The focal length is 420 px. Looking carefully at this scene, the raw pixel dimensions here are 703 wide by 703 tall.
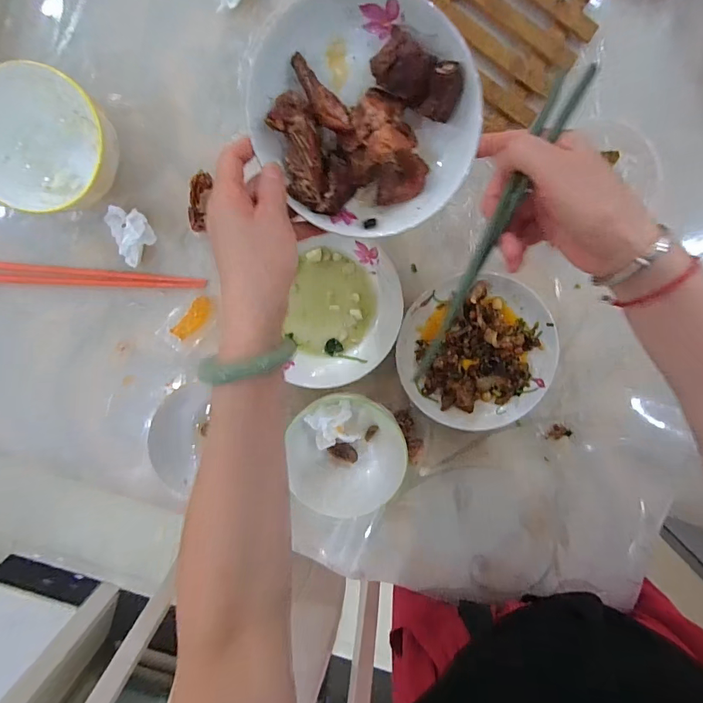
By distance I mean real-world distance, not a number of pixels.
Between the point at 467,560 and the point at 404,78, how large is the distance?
20.07 inches

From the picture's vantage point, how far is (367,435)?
0.473 m

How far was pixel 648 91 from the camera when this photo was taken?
391mm

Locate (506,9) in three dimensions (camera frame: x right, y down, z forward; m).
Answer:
(0.152, -0.334, 0.376)

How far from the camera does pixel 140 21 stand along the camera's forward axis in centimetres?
41.3

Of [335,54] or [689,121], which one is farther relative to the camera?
[689,121]

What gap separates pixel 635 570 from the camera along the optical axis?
0.495 m

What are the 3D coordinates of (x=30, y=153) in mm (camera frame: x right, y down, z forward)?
(-305, -190, 419)

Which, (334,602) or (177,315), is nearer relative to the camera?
(177,315)

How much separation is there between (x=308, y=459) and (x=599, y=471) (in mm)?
331

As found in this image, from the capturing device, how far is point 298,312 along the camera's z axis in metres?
0.458

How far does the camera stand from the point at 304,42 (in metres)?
0.296

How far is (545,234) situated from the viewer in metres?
0.291

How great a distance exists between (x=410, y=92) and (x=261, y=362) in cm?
22.4

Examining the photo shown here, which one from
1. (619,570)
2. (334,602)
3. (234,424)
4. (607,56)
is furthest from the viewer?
(334,602)

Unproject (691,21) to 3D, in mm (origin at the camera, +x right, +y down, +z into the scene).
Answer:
(337, -327, 367)

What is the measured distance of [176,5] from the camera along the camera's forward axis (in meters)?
0.406

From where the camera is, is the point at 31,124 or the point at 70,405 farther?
the point at 70,405

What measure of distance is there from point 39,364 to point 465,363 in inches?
18.72

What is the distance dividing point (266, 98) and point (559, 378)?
39.8 cm

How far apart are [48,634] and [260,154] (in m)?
1.738

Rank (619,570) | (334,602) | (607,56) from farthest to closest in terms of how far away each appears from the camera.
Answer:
(334,602)
(619,570)
(607,56)

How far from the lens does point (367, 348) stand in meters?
0.450
